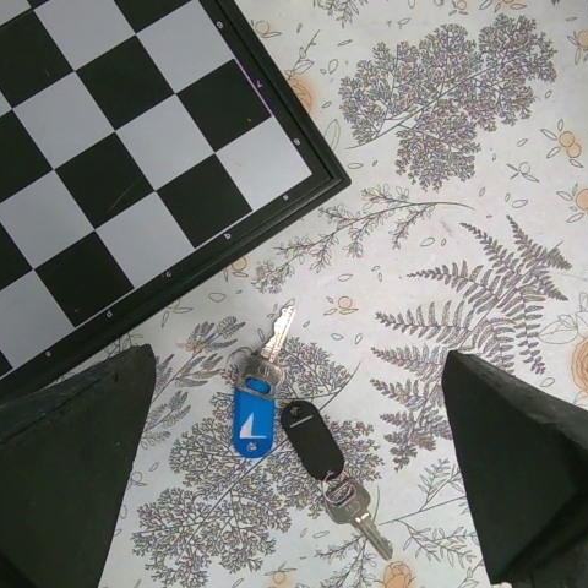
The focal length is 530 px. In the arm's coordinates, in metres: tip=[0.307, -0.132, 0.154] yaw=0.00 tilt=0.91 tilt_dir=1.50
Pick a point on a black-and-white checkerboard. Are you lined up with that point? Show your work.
Black-and-white checkerboard: pixel (42, 150)
Going straight down, the gripper lands at: (273, 342)
Offset right in the image ≈ -0.116 m
Offset up in the image ≈ 0.096 m
Image right, in the arm's axes = (cos(yaw), sin(yaw)) = (cos(0.00), sin(0.00)) = (1.000, 0.000)
Image up, in the arm's axes = (-sin(yaw), cos(yaw)) = (0.000, 1.000)
Move = offset right × image right + offset up × image up = -0.116 × (1.000, 0.000) + 0.096 × (0.000, 1.000) = (-0.116, 0.096) m
Goal = tip + move = (0.307, -0.132) + (-0.116, 0.096) = (0.191, -0.036) m
Distance to move = √((-0.116)² + 0.096²) = 0.151 m
Lined up (within 0.02 m)? 0.151 ≥ 0.02, so no
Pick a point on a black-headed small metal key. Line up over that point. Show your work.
Black-headed small metal key: pixel (348, 499)
Going straight down, the gripper lands at: (273, 342)
Offset right in the image ≈ 0.042 m
Offset up in the image ≈ -0.087 m
Image right, in the arm's axes = (cos(yaw), sin(yaw)) = (cos(0.00), sin(0.00)) = (1.000, 0.000)
Image up, in the arm's axes = (-sin(yaw), cos(yaw)) = (0.000, 1.000)
Move = offset right × image right + offset up × image up = 0.042 × (1.000, 0.000) + (-0.087) × (0.000, 1.000) = (0.042, -0.087) m
Goal = tip + move = (0.307, -0.132) + (0.042, -0.087) = (0.349, -0.219) m
Distance to move = √(0.042² + (-0.087)²) = 0.097 m
Lined up to begin with (within 0.02 m)? 0.097 ≥ 0.02, so no
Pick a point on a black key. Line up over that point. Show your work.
Black key: pixel (312, 441)
Going straight down, the gripper lands at: (273, 342)
Offset right in the image ≈ 0.021 m
Offset up in the image ≈ -0.054 m
Image right, in the arm's axes = (cos(yaw), sin(yaw)) = (cos(0.00), sin(0.00)) = (1.000, 0.000)
Image up, in the arm's axes = (-sin(yaw), cos(yaw)) = (0.000, 1.000)
Move = offset right × image right + offset up × image up = 0.021 × (1.000, 0.000) + (-0.054) × (0.000, 1.000) = (0.021, -0.054) m
Goal = tip + move = (0.307, -0.132) + (0.021, -0.054) = (0.328, -0.186) m
Distance to move = √(0.021² + (-0.054)²) = 0.058 m
Lined up to begin with (within 0.02 m)? 0.058 ≥ 0.02, so no
